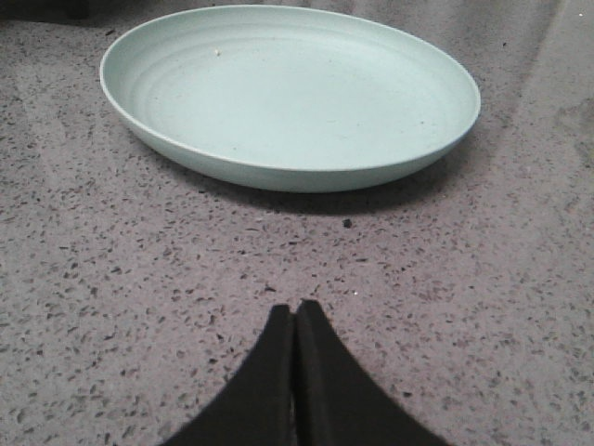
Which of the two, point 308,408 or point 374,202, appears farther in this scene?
point 374,202

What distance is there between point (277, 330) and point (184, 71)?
0.230 metres

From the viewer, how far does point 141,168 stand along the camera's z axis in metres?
0.214

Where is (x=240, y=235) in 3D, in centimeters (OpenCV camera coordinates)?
(-2.2, 0.9, 18.6)

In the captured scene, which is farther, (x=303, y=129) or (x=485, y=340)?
(x=303, y=129)

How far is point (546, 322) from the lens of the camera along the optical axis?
0.546 feet

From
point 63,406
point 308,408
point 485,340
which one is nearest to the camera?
point 308,408

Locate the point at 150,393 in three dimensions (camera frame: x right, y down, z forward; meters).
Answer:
(-0.041, 0.052, 0.133)

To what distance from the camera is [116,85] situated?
235mm

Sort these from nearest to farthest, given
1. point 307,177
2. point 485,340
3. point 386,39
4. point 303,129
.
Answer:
point 485,340 → point 307,177 → point 303,129 → point 386,39

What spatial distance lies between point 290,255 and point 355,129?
103 millimetres

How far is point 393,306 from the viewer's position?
165 mm

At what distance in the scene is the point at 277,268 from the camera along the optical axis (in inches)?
6.85

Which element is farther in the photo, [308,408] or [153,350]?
[153,350]

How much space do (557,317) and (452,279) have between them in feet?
0.126

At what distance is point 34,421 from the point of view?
4.89 inches

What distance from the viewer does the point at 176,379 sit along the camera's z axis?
13.7 centimetres

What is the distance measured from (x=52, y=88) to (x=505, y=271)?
0.254 m

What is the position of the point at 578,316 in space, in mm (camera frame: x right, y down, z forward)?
(105, 38, 170)

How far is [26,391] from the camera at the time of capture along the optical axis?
0.130m

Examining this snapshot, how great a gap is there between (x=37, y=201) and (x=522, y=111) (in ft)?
0.926

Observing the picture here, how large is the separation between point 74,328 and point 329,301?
0.085 m

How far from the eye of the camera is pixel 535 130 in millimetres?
280
